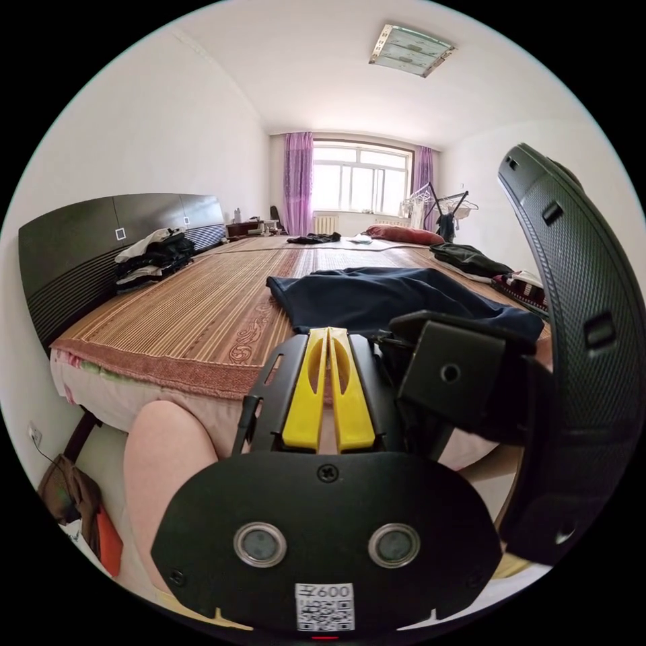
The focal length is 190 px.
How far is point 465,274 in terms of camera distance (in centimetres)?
77.1

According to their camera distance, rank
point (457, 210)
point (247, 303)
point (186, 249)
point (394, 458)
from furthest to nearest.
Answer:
1. point (457, 210)
2. point (186, 249)
3. point (247, 303)
4. point (394, 458)

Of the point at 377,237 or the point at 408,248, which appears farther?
the point at 377,237

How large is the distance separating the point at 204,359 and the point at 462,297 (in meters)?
0.640

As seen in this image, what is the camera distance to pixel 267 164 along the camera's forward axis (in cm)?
366.4

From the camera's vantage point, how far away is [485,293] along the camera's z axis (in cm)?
61.7

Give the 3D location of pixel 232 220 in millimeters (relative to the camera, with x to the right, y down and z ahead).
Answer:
(-1491, -1747, 2568)

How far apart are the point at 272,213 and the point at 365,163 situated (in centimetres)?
287.4

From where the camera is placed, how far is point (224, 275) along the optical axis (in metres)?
0.797

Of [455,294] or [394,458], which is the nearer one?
[394,458]

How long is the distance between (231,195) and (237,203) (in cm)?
25.0

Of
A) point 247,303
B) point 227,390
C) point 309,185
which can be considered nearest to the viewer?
point 227,390

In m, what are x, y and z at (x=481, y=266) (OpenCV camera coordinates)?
(0.781, -0.312, 0.726)

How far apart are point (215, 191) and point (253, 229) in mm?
824

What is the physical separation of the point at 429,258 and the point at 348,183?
4675 mm

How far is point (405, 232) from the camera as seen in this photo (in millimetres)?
1673

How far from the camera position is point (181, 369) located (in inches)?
11.26

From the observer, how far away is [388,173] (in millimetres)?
3981

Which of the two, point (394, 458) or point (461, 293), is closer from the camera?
point (394, 458)

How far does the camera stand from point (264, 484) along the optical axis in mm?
43

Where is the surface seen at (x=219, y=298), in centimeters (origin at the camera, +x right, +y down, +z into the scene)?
(-35.2, -10.1, 57.1)

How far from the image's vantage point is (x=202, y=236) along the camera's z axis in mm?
1812

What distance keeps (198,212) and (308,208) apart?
3.395 meters
